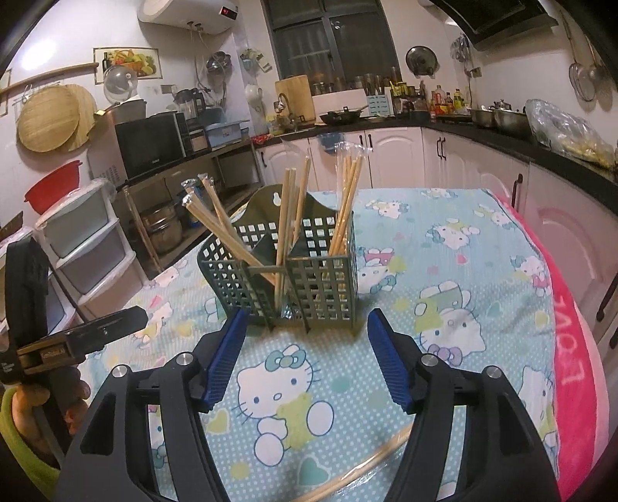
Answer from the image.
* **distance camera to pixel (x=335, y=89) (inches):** 71.2
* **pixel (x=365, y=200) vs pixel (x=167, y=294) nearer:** pixel (x=167, y=294)
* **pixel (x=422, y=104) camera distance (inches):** 60.2
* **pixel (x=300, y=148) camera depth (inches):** 63.9
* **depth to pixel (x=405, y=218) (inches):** 18.7
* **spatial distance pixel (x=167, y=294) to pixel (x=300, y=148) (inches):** 59.3
